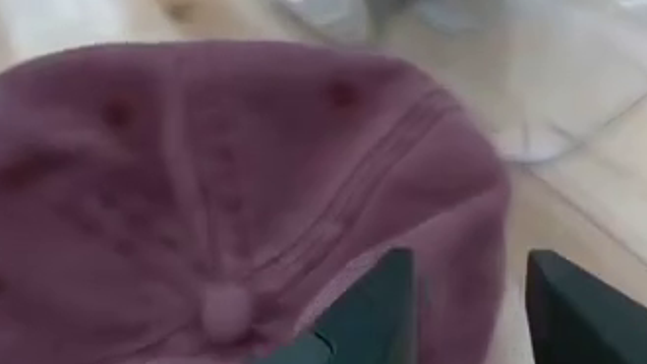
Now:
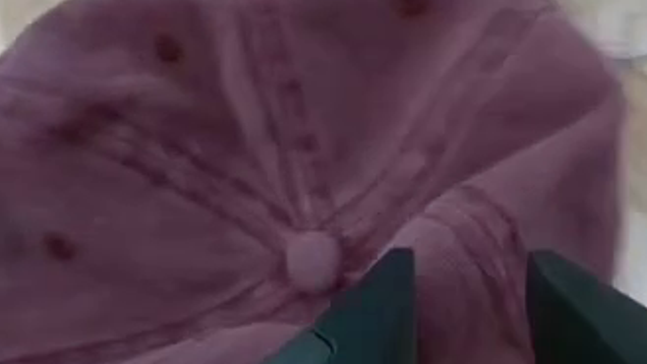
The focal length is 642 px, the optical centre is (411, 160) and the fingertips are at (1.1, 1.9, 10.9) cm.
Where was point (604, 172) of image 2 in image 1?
[494, 244]
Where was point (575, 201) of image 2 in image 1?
[469, 266]
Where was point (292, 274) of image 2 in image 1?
[207, 324]
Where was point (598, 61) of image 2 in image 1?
[492, 152]
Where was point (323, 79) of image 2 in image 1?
[256, 152]
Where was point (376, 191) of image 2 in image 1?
[291, 254]
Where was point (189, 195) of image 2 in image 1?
[117, 245]
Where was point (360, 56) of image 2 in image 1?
[292, 134]
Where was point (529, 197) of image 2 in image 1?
[434, 258]
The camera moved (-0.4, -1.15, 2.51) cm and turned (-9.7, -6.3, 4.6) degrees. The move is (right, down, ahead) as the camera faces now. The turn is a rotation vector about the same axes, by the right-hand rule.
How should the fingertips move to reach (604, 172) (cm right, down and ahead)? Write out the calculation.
Same point in image 1: (494, 244)
Lens distortion: small
Corrected for the turn = (494, 244) rotated by (9.7, 6.3, -4.6) degrees = (569, 126)
Disparity in y = 126 - 172 = -46 px
Pixels from centre = 126 - 160 = -34 px
Depth = (focal length * move down - pixels from centre * move ahead) / disparity = (642 * (-1.15) - (-34) * 2.51) / (-46) = (-738.3 - (-85.34)) / (-46) = -652.96 / (-46) = 14.2 cm
Right of the camera = (x - centre x) * depth / focal length = (604 - 411) * 14.2 / 642 = 4.3 cm
Down from the camera = (y - centre y) * depth / focal length = (172 - 160) * 14.2 / 642 = 0.3 cm
From the fingertips = (right, down, depth) - fingertips = (4.3, 0.3, 14.2) - (1.1, 1.9, 10.9) = (3.2, -1.6, 3.3) cm
Would the fingertips close on that exact spot? no
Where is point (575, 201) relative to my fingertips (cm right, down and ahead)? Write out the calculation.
Same point in image 1: (469, 266)
Lens distortion: small
Corrected for the turn = (469, 266) rotated by (9.7, 6.3, -4.6) degrees = (544, 149)
Disparity in y = 149 - 201 = -52 px
Pixels from centre = 149 - 160 = -11 px
Depth = (focal length * move down - pixels from centre * move ahead) / disparity = (642 * (-1.15) - (-11) * 2.51) / (-52) = (-738.3 - (-27.61)) / (-52) = -710.69 / (-52) = 13.7 cm
Right of the camera = (x - centre x) * depth / focal length = (575 - 411) * 13.7 / 642 = 3.5 cm
Down from the camera = (y - centre y) * depth / focal length = (201 - 160) * 13.7 / 642 = 0.9 cm
From the fingertips = (right, down, depth) - fingertips = (3.5, 0.9, 13.7) - (1.1, 1.9, 10.9) = (2.4, -1.0, 2.8) cm
Would the fingertips close on that exact spot? no
